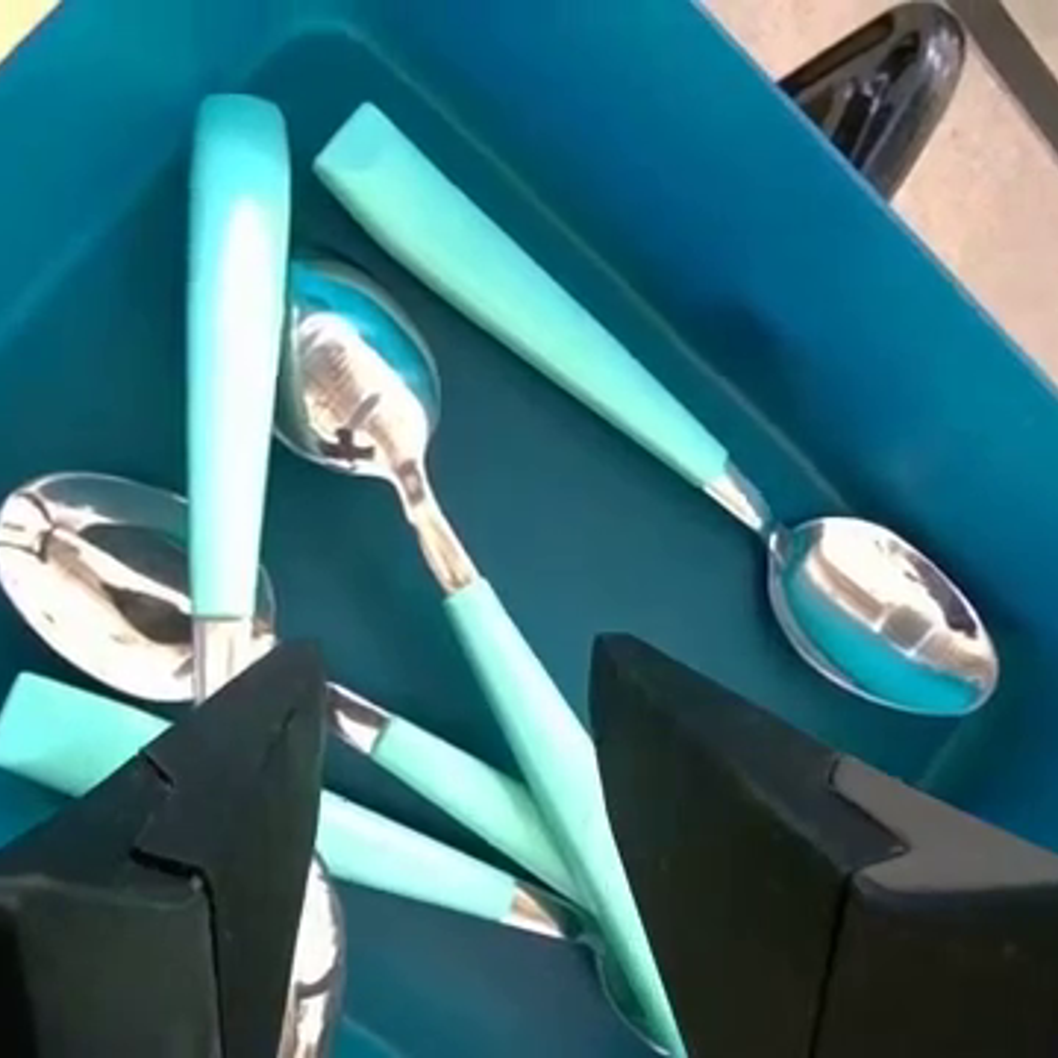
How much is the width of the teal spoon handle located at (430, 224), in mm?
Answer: 16mm
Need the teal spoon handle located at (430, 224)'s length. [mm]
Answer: 110mm
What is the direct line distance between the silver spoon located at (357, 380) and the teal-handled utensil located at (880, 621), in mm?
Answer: 131mm
